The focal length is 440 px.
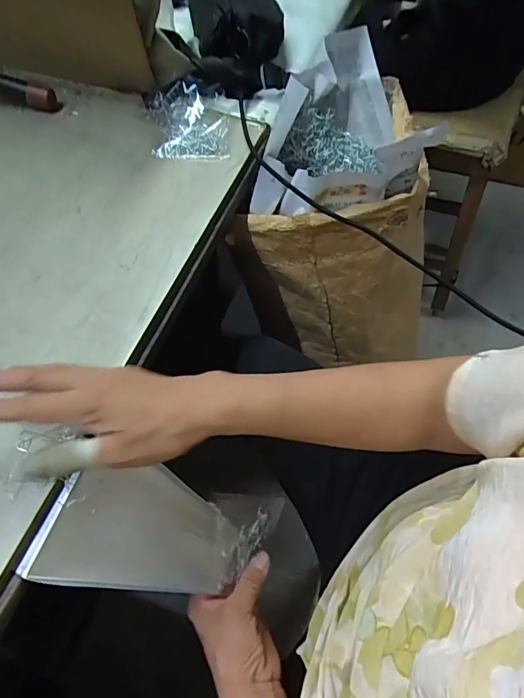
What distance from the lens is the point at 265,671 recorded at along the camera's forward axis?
0.361m

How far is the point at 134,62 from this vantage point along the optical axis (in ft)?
1.842

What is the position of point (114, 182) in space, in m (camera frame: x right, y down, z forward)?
(-0.169, -0.192, 0.505)

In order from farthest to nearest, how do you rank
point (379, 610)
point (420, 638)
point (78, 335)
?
1. point (78, 335)
2. point (379, 610)
3. point (420, 638)

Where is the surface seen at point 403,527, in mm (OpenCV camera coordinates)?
(116, 146, 360)

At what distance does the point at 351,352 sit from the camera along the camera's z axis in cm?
72.3

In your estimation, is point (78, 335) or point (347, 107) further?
point (347, 107)

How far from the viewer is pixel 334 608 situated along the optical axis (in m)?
0.381

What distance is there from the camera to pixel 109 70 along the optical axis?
580 millimetres

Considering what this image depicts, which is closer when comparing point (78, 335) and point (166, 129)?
point (78, 335)

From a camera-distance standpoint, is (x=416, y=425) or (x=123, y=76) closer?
(x=416, y=425)

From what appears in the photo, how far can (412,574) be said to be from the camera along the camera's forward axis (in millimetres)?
322

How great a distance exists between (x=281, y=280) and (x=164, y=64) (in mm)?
314

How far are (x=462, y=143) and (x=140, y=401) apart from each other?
0.981 meters

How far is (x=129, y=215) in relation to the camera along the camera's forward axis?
47.6cm

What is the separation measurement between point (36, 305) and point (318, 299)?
36.3 cm

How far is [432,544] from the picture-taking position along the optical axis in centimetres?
32.6

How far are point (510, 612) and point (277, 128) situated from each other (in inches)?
20.71

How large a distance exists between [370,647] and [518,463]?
6.58 inches

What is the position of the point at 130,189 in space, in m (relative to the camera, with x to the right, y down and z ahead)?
(-0.148, -0.180, 0.496)

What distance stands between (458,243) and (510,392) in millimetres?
995

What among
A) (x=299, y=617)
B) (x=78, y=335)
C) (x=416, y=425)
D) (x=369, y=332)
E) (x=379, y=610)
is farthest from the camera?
(x=299, y=617)

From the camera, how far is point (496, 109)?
3.531 feet
